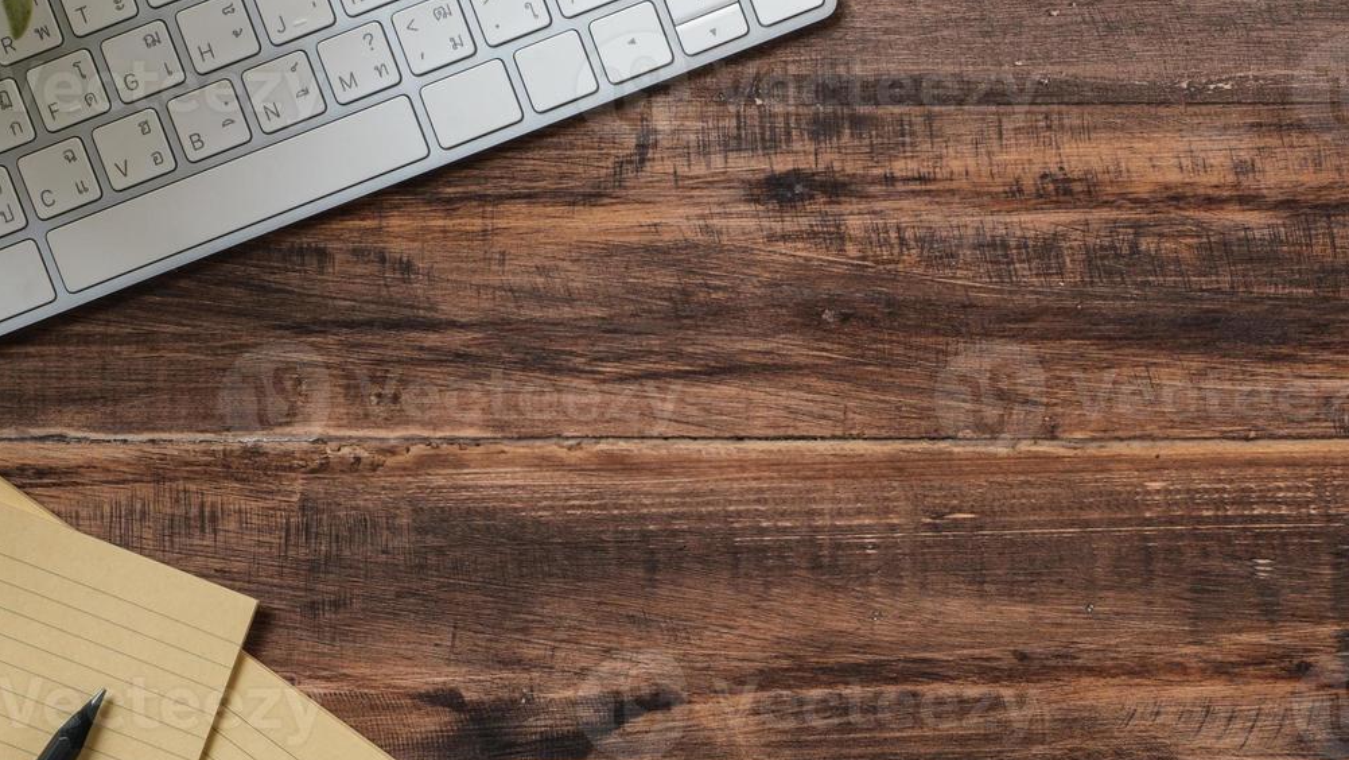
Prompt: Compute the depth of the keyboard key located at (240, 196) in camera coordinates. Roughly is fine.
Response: 18 in

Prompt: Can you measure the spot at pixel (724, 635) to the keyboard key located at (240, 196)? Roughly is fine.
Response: 6 in

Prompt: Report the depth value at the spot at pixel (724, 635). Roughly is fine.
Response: 19 in

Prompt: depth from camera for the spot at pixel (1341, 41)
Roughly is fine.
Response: 19 in

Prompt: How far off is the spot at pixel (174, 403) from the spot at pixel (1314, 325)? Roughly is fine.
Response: 11 in

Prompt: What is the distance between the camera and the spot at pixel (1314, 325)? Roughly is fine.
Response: 19 in

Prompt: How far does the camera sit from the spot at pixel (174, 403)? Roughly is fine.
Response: 19 in

